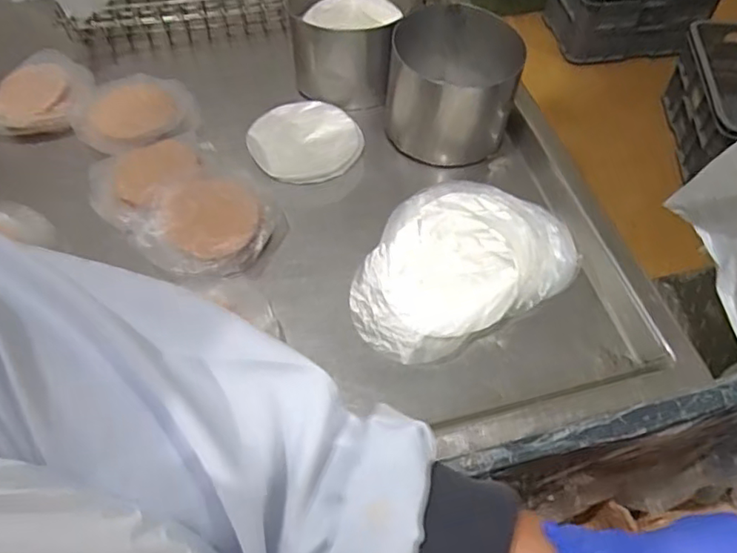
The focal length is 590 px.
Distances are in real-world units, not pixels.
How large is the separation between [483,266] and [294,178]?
22.4 centimetres

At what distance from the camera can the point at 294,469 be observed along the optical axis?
11.34 inches

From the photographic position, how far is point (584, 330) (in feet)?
1.750

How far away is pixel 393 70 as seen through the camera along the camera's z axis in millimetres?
650

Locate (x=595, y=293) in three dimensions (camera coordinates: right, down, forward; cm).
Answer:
(21.7, 1.6, 56.2)

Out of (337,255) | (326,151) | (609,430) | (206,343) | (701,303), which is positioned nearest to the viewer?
(206,343)

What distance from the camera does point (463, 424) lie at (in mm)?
466

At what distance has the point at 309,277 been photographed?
56.6 cm

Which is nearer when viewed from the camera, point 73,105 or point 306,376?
point 306,376

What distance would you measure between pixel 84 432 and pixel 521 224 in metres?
0.450

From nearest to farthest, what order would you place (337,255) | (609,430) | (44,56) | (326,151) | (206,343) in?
1. (206,343)
2. (609,430)
3. (337,255)
4. (326,151)
5. (44,56)

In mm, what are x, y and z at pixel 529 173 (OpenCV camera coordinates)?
(178, -113, 649)

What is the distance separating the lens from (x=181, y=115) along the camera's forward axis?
65.9 centimetres

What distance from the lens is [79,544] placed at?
187 millimetres

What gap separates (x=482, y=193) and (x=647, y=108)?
1.518 meters

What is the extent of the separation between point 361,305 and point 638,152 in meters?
1.495

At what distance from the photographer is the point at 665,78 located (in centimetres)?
191.5

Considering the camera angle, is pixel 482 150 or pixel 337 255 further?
pixel 482 150

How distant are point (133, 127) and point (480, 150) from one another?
15.30 inches

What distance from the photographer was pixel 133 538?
8.05 inches

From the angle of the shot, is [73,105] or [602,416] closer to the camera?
[602,416]

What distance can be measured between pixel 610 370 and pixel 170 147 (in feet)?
1.560

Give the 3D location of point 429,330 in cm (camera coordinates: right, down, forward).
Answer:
(5.5, 4.8, 52.7)
